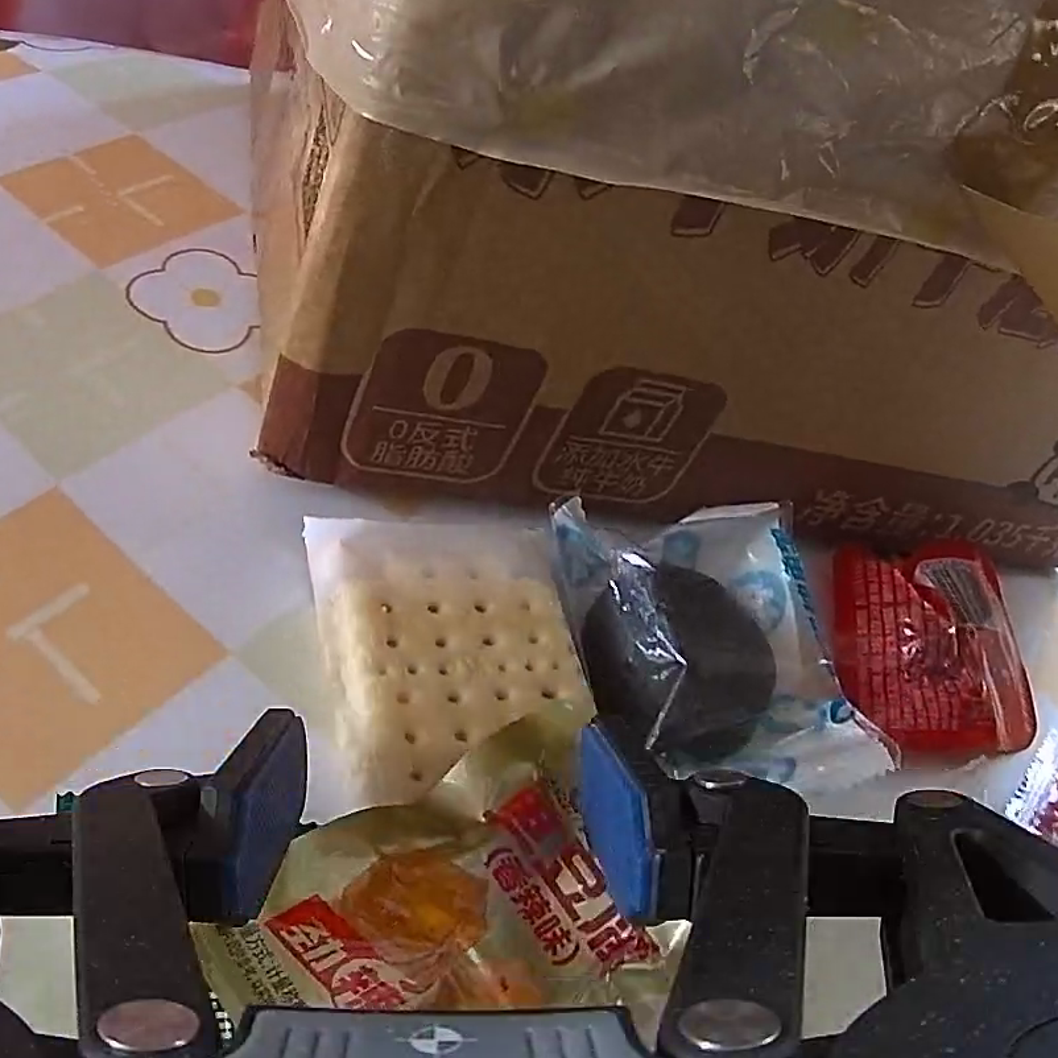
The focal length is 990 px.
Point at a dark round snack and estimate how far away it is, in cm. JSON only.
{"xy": [672, 654], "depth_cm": 19.8}
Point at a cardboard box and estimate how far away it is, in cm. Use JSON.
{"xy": [474, 326], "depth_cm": 19.0}
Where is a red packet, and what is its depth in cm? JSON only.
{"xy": [921, 631], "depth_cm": 24.0}
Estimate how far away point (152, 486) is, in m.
0.212
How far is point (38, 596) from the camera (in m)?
0.186
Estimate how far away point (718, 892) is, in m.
0.078
